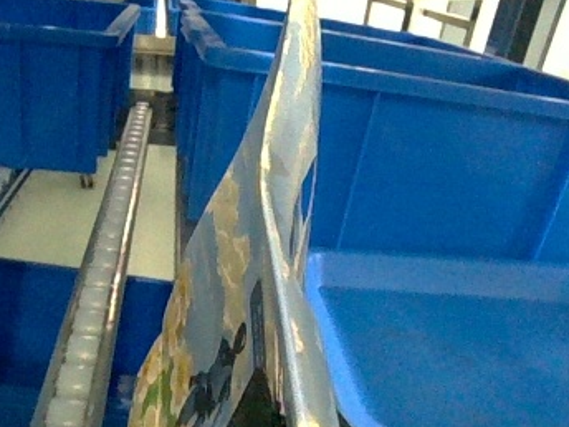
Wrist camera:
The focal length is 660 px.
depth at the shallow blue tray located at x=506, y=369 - 49 cm
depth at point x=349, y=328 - 50 cm
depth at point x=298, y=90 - 13 cm
